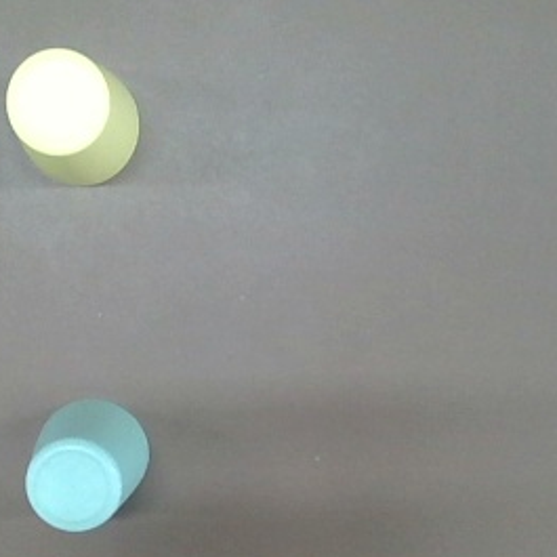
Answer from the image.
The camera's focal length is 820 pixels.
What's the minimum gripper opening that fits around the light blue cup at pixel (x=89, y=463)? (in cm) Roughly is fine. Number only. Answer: 6
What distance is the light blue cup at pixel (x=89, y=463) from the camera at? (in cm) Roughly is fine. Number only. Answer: 47
